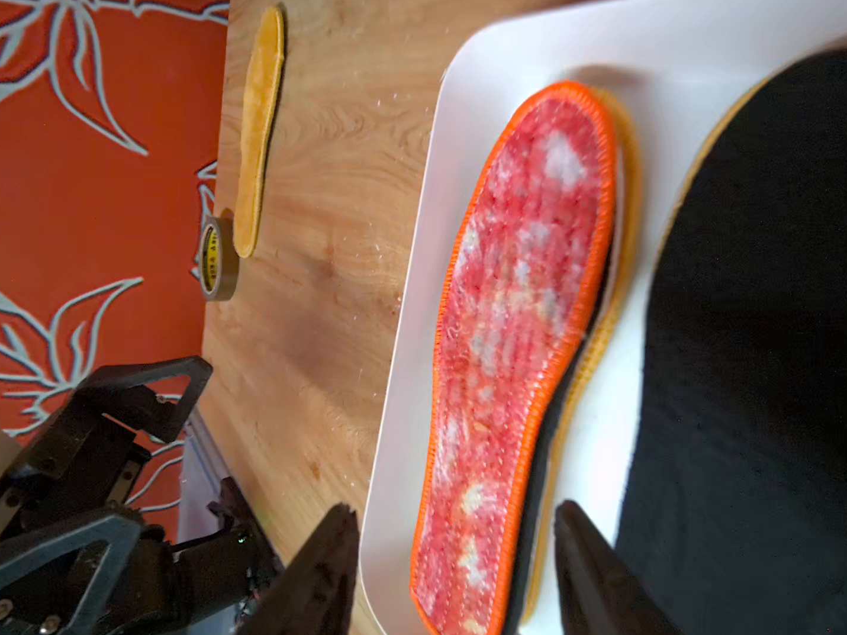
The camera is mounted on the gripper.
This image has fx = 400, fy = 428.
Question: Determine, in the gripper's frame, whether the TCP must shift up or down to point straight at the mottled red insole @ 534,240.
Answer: up

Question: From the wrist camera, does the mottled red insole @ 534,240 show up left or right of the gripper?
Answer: right

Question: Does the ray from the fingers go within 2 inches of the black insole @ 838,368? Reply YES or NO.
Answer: NO

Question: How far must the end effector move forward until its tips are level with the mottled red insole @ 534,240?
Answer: approx. 9.3 centimeters

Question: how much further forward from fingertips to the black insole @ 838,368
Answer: approx. 2.1 centimeters

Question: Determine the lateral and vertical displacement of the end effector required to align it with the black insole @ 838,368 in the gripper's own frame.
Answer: 9.7 centimeters right; 2.8 centimeters up

